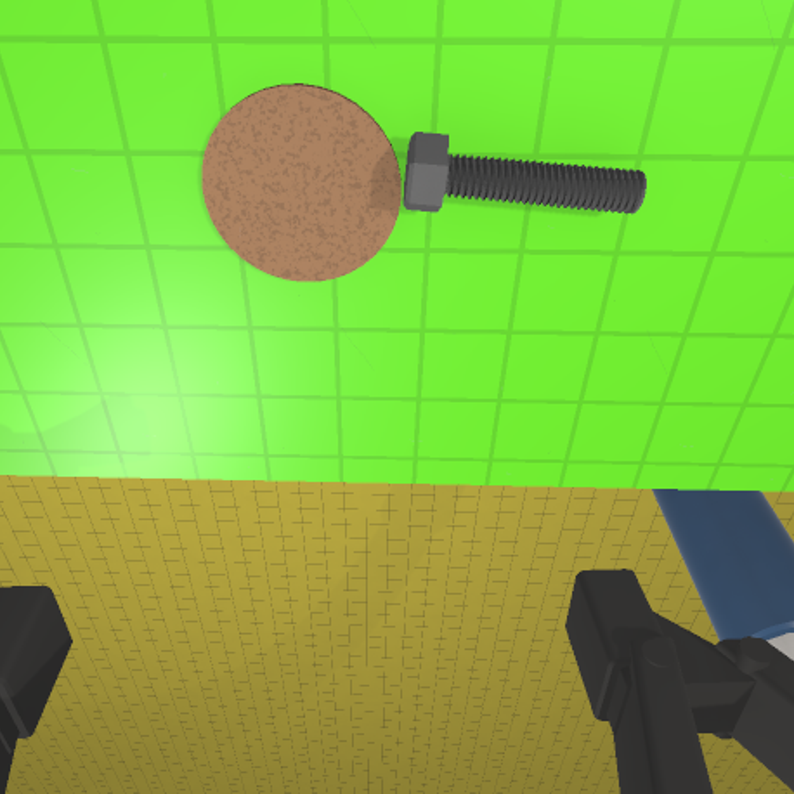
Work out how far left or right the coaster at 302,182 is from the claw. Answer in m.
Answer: left 0.018
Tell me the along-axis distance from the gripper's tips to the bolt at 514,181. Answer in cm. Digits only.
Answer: 21.2
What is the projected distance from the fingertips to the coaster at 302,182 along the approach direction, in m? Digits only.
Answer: 0.236
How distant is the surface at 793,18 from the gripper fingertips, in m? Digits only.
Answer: 0.307
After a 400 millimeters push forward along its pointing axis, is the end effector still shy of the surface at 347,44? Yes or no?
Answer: no
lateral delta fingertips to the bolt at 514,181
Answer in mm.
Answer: right 78
